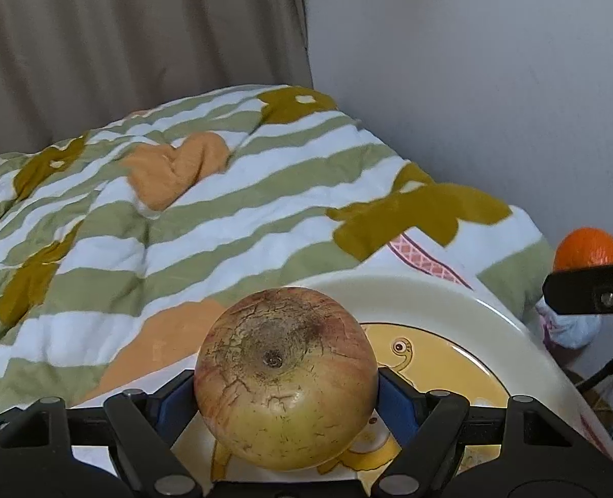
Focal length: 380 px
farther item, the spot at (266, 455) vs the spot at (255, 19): spot at (255, 19)
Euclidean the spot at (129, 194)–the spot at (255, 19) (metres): 0.83
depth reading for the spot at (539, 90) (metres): 0.52
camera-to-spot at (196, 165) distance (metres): 0.70
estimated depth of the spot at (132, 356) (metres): 0.39
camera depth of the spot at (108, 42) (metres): 0.90
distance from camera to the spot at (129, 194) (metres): 0.59
